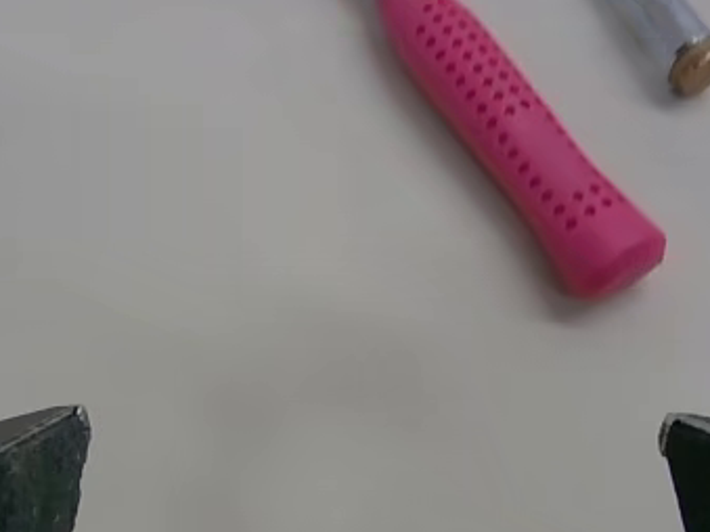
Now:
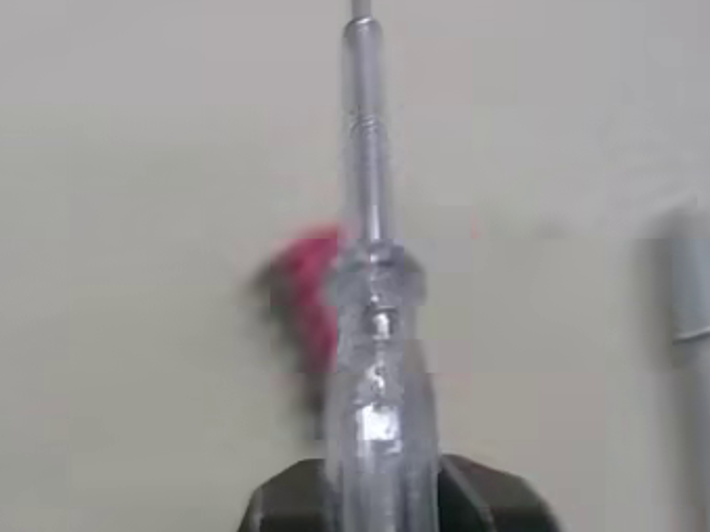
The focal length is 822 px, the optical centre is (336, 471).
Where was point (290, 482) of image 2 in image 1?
on the gripper
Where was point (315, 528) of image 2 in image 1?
on the gripper
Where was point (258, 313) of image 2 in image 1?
out of view
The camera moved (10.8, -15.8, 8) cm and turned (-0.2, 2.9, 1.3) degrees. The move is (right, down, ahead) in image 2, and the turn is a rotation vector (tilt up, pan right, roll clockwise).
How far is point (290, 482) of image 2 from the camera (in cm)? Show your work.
Match in image 1: it moves with the camera, so can't triangulate
Depth by eye ≈ 8.9 cm
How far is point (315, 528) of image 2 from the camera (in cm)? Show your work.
Match in image 1: it moves with the camera, so can't triangulate
Depth by eye ≈ 7.5 cm
